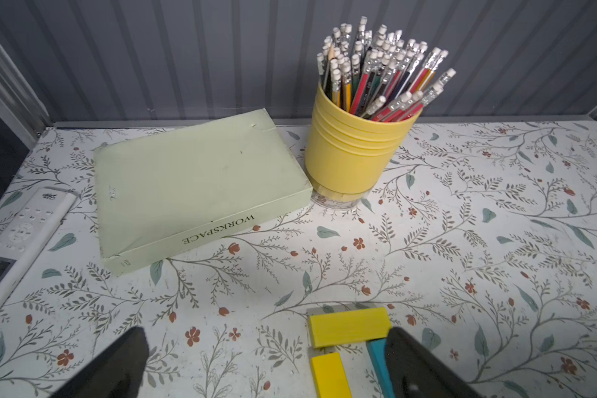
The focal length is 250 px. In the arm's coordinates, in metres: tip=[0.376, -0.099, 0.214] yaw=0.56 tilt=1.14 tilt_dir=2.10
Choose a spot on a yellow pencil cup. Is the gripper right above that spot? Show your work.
Yellow pencil cup: at (353, 155)
Where the gripper would land: (251, 383)
Gap right in the image ≈ 0.107 m
Gap up in the image ≈ 0.191 m
Image right, in the arm's axes = (cos(yaw), sin(yaw)) = (cos(0.56), sin(0.56)) = (0.847, 0.531)
Image up, in the arm's axes = (-sin(yaw), cos(yaw)) = (-0.531, 0.847)
Move = gap right × image right + gap up × image up = 0.107 × (0.847, 0.531) + 0.191 × (-0.531, 0.847) = (-0.011, 0.219) m
Goal = tip + move = (0.376, -0.099) + (-0.011, 0.219) = (0.365, 0.120) m
Length of the move = √((-0.011)² + 0.219²) = 0.219 m
Lined up (within 0.02 m)? 0.219 ≥ 0.02, so no
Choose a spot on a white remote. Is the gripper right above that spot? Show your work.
White remote: at (19, 240)
Where the gripper would land: (251, 383)
Gap right in the image ≈ -0.290 m
Gap up in the image ≈ 0.133 m
Image right, in the arm's axes = (cos(yaw), sin(yaw)) = (cos(0.56), sin(0.56)) = (0.847, 0.531)
Image up, in the arm's axes = (-sin(yaw), cos(yaw)) = (-0.531, 0.847)
Move = gap right × image right + gap up × image up = -0.290 × (0.847, 0.531) + 0.133 × (-0.531, 0.847) = (-0.316, -0.041) m
Goal = tip + move = (0.376, -0.099) + (-0.316, -0.041) = (0.060, -0.140) m
Length of the move = √((-0.316)² + (-0.041)²) = 0.319 m
Lined up (within 0.02 m)? 0.319 ≥ 0.02, so no
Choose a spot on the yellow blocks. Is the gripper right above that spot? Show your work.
Yellow blocks: at (348, 326)
Where the gripper would land: (251, 383)
Gap right in the image ≈ 0.105 m
Gap up in the image ≈ 0.046 m
Image right, in the arm's axes = (cos(yaw), sin(yaw)) = (cos(0.56), sin(0.56)) = (0.847, 0.531)
Image up, in the arm's axes = (-sin(yaw), cos(yaw)) = (-0.531, 0.847)
Move = gap right × image right + gap up × image up = 0.105 × (0.847, 0.531) + 0.046 × (-0.531, 0.847) = (0.065, 0.095) m
Goal = tip + move = (0.376, -0.099) + (0.065, 0.095) = (0.441, -0.004) m
Length of the move = √(0.065² + 0.095²) = 0.115 m
Lined up (within 0.02 m)? 0.115 ≥ 0.02, so no
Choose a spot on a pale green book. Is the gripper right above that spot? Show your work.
Pale green book: at (193, 190)
Where the gripper would land: (251, 383)
Gap right in the image ≈ -0.083 m
Gap up in the image ≈ 0.195 m
Image right, in the arm's axes = (cos(yaw), sin(yaw)) = (cos(0.56), sin(0.56)) = (0.847, 0.531)
Image up, in the arm's axes = (-sin(yaw), cos(yaw)) = (-0.531, 0.847)
Move = gap right × image right + gap up × image up = -0.083 × (0.847, 0.531) + 0.195 × (-0.531, 0.847) = (-0.174, 0.121) m
Goal = tip + move = (0.376, -0.099) + (-0.174, 0.121) = (0.202, 0.022) m
Length of the move = √((-0.174)² + 0.121²) = 0.212 m
Lined up (within 0.02 m)? 0.212 ≥ 0.02, so no
